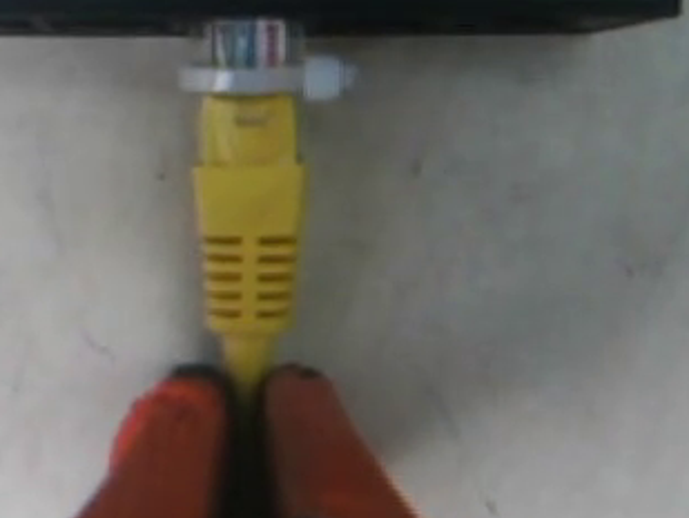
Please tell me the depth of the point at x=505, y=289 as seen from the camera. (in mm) 129 millimetres.
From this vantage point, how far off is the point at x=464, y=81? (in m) 0.126 metres.
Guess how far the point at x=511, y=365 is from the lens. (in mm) 130 millimetres.
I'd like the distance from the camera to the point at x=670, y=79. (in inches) 5.1 inches.
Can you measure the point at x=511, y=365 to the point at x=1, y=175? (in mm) 62 millimetres.
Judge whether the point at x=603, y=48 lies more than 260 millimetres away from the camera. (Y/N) N.
